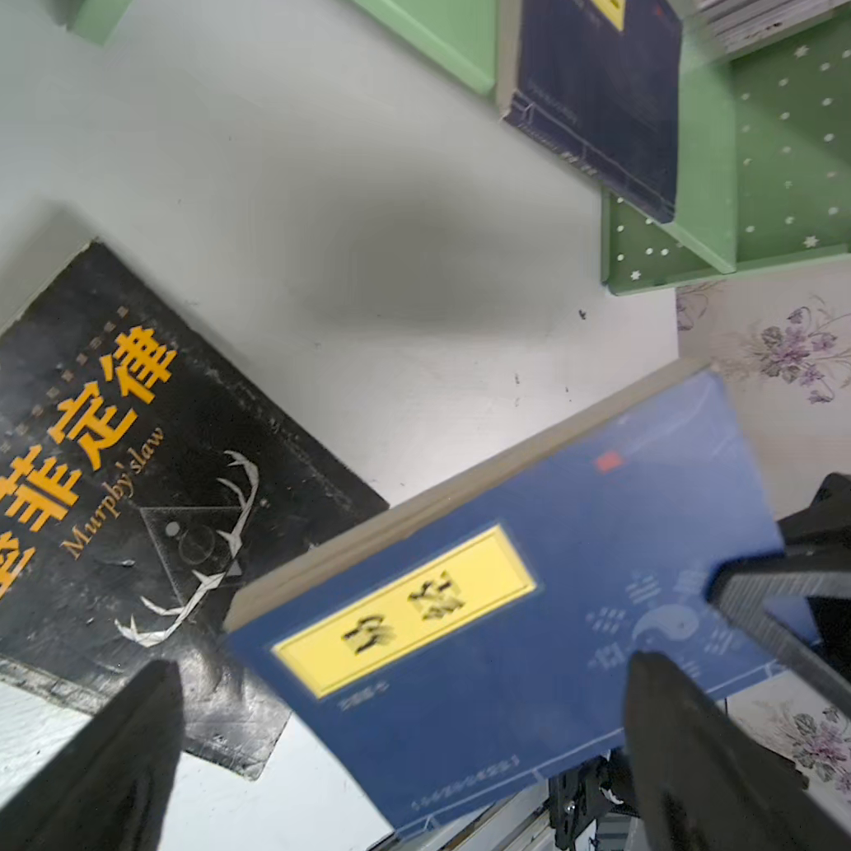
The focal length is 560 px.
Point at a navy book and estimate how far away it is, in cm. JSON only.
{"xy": [587, 21], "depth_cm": 30.3}
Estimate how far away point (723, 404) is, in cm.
17.6
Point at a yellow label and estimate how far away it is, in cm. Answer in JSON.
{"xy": [478, 577], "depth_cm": 19.6}
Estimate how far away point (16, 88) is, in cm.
23.9
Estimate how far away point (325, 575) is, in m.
0.196
